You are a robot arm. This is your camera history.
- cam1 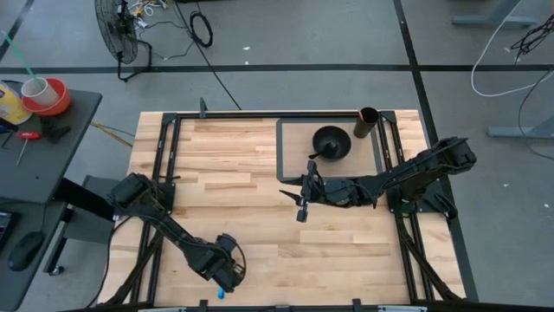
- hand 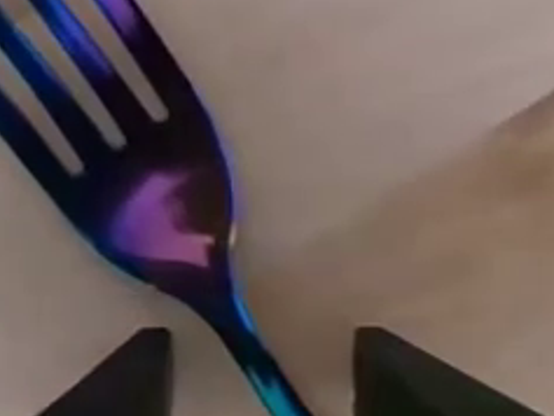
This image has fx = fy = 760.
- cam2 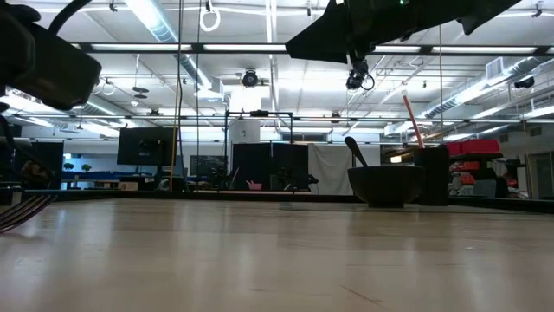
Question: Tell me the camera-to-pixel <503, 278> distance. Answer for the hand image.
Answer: 0.112 m

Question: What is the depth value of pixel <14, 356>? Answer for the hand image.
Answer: 0.104 m

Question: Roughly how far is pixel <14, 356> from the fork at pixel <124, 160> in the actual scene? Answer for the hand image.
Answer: 0.033 m

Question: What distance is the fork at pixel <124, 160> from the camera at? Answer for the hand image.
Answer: 0.097 m

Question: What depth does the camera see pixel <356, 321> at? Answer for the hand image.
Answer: 0.110 m

